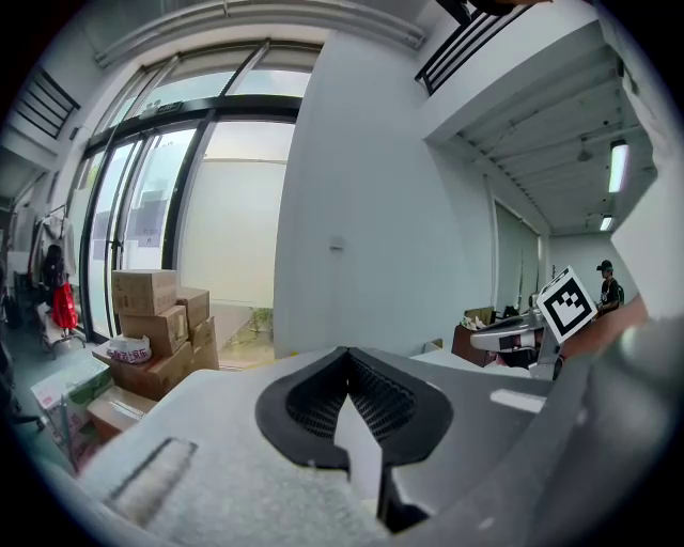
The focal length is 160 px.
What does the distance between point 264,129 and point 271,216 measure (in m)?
0.92

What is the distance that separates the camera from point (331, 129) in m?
0.98

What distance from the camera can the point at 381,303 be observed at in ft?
3.58

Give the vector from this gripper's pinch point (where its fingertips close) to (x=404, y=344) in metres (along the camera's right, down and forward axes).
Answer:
(0.458, 0.521, 1.045)

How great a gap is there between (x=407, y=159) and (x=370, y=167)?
1.322 feet

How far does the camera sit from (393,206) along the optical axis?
1.12 metres

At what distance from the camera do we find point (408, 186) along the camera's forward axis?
1.16 metres

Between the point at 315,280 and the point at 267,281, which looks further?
the point at 267,281

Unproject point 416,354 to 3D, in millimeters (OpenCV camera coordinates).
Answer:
(594, 693, 1193)

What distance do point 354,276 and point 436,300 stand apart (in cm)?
77.2

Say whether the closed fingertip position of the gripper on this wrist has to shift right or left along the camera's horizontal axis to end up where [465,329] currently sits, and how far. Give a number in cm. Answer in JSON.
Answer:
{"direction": "right", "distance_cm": 44.3}

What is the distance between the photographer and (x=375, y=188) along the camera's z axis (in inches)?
42.29

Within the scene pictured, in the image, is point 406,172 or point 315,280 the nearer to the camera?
point 315,280

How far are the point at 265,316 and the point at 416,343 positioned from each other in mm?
1216

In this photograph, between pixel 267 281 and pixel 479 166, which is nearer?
pixel 267 281

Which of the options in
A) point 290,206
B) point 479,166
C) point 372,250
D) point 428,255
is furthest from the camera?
point 479,166

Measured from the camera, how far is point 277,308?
0.88 meters

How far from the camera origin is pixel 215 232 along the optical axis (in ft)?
3.45

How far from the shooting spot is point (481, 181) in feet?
4.93

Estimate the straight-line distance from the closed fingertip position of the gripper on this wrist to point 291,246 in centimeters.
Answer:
88.6

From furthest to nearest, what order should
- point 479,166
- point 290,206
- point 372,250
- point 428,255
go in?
point 479,166
point 428,255
point 372,250
point 290,206

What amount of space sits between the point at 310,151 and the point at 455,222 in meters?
1.38

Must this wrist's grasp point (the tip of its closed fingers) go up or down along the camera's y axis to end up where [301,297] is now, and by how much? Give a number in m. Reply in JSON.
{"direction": "down", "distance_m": 0.106}

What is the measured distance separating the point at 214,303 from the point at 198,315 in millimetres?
376

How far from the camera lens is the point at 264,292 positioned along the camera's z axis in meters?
1.15

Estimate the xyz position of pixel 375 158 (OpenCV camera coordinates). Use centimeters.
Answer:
(23.5, -85.9, 107.5)

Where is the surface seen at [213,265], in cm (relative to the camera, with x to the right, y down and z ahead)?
(-102.0, -4.4, 105.1)
